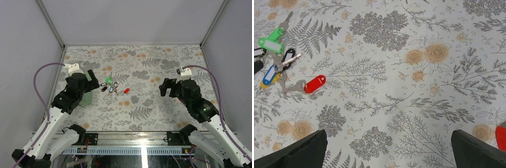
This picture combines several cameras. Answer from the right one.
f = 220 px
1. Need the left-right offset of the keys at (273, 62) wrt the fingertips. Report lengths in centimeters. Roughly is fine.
left by 25cm
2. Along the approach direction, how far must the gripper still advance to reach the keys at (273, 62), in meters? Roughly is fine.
~0.29m
